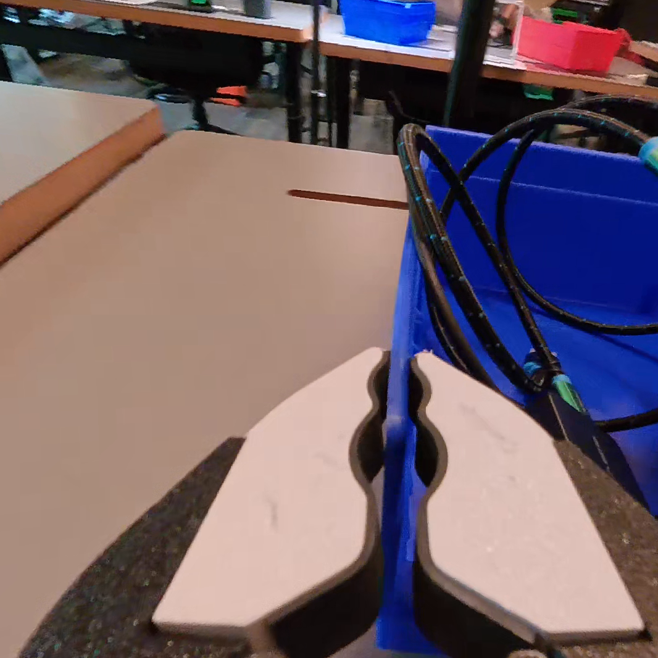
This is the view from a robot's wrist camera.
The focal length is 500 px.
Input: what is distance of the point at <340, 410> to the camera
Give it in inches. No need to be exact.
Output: 4 in.
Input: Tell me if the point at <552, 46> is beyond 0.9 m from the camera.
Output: Yep.
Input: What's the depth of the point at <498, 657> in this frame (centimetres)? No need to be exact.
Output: 6 cm.
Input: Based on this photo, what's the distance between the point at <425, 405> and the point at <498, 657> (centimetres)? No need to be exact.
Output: 5 cm.
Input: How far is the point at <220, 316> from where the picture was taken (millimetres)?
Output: 325 mm.
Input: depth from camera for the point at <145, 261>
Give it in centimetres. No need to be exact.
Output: 38 cm.
